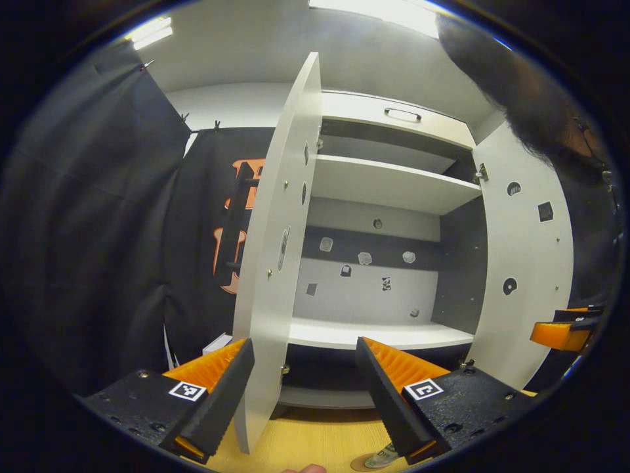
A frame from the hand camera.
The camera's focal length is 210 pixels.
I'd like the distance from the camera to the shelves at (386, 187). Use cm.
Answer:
Its depth is about 56.3 cm.
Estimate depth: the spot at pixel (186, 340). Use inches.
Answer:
Around 27.3 in.
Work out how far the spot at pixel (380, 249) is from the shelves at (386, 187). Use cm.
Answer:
About 24.3 cm, straight-line.
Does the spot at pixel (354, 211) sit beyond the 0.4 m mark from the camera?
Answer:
yep
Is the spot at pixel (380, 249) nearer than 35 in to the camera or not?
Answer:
yep
